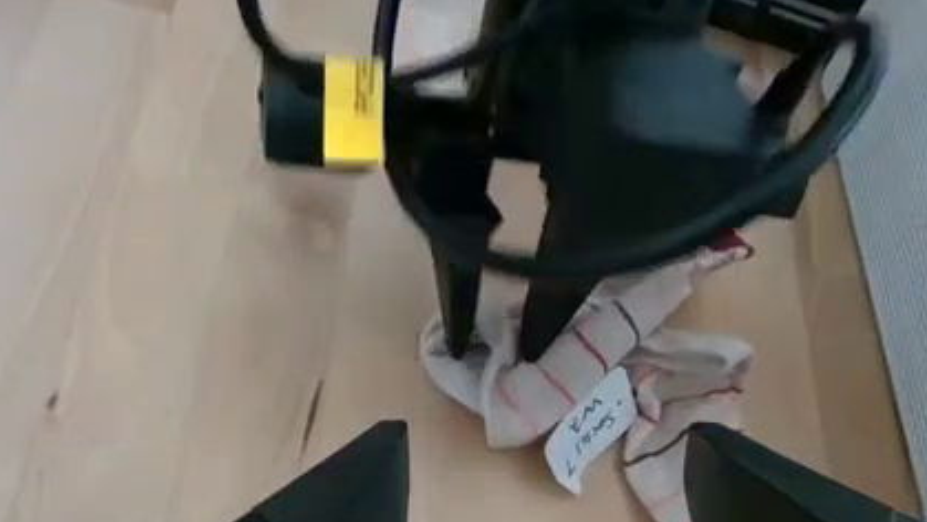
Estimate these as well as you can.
The white paper tag at 600,419: left or right of the hand?
A. right B. left

A. right

Which way is the garment at 689,366 from the fingertips, left or right, and how far?
A. 7.9 cm to the left B. 7.9 cm to the right

B. 7.9 cm to the right

Compute the depth of the garment at 689,366 in camera coordinates.
A. 14.1 cm B. 6.4 cm C. 67.2 cm D. 30.8 cm

D. 30.8 cm

